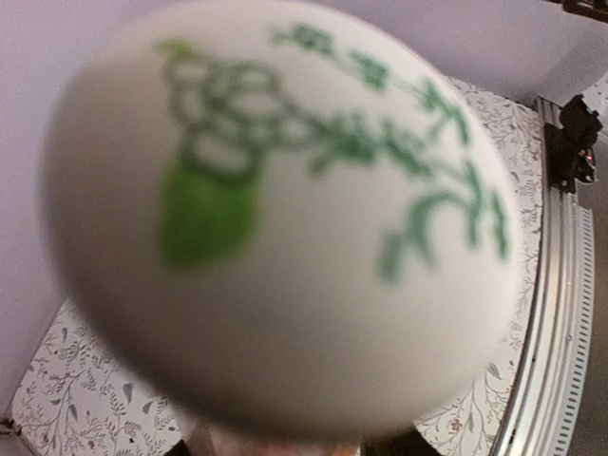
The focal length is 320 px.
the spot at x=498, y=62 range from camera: 63.7 cm
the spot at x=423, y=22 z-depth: 65.6 cm
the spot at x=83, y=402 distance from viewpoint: 37.4 cm
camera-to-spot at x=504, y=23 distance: 54.8 cm
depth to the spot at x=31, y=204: 37.4 cm
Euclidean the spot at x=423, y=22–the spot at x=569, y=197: 52.9 cm
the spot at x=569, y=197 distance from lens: 49.4 cm
